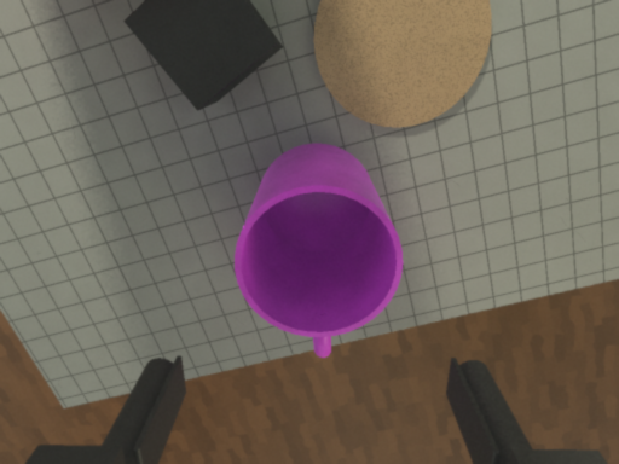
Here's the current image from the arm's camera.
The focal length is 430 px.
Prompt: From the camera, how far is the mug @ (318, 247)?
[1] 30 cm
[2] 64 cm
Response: 1

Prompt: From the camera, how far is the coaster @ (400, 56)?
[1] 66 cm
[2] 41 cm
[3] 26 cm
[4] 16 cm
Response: 3

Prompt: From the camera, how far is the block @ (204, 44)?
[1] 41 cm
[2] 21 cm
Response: 2

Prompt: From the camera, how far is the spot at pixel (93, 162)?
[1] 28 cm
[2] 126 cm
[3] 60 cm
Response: 1

